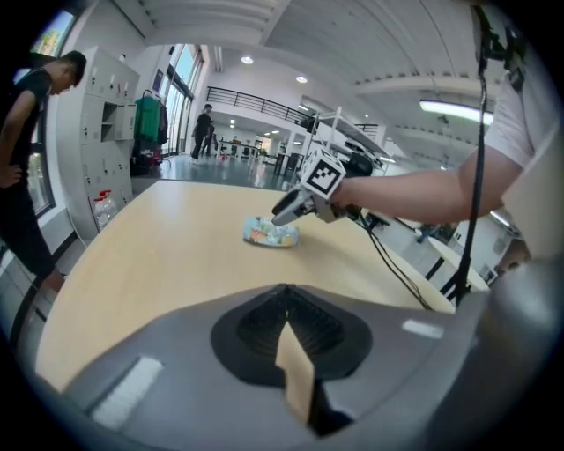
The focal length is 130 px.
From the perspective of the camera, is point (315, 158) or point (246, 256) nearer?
point (315, 158)

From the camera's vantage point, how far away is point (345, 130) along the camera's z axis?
2.02m

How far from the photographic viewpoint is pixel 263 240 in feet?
1.05

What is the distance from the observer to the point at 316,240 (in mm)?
407

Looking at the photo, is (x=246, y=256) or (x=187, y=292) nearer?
(x=187, y=292)

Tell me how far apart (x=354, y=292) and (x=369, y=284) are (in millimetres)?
70

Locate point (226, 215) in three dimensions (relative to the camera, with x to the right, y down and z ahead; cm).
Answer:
(-18.4, -1.9, 40.9)

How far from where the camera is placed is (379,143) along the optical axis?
8.355 feet

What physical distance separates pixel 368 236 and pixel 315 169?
0.49m

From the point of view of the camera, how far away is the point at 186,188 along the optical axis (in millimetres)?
521

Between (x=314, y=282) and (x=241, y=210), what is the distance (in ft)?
1.12

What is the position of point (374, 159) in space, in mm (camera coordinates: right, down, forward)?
(1805, -1219, 2196)

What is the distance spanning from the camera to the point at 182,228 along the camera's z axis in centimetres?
30.0

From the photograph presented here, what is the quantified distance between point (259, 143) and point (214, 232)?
17.212ft

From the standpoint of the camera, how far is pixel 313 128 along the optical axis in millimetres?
2020

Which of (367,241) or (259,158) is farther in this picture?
(259,158)

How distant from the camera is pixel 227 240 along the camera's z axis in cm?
31.3

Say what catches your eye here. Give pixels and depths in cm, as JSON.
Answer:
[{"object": "can", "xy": [271, 233], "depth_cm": 32.5}]
